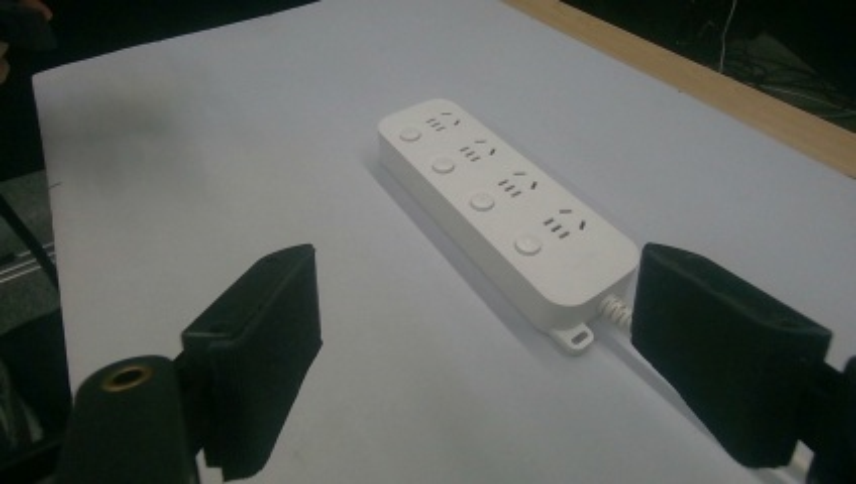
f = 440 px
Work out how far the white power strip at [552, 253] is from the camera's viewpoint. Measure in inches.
9.6 inches
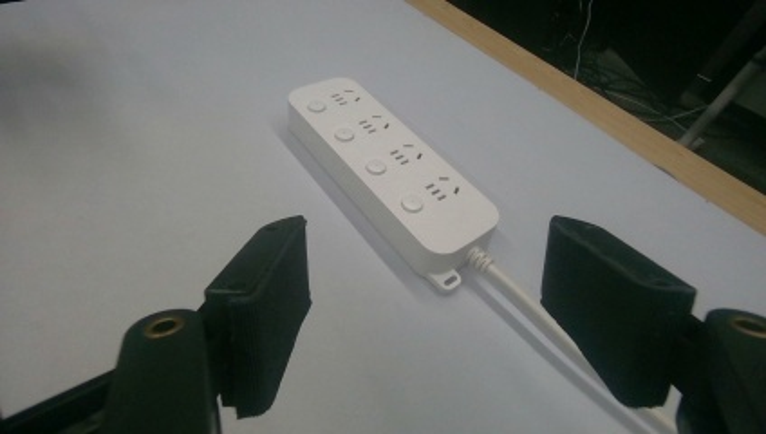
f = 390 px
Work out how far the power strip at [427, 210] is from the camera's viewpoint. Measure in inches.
10.6 inches
